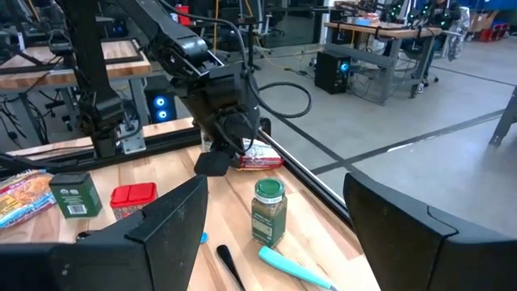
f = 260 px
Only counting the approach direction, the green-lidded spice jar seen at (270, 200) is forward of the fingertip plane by 9 inches.
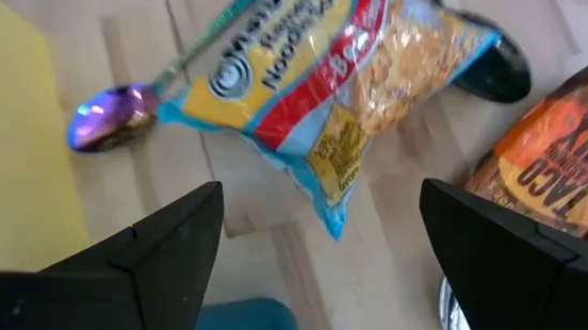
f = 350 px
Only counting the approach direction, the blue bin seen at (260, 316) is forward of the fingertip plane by 2 inches.
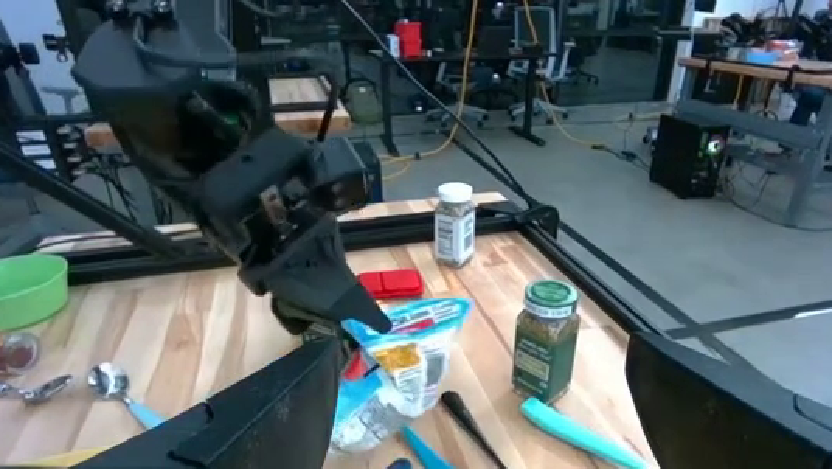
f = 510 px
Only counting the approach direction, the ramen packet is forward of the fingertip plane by 7 inches.
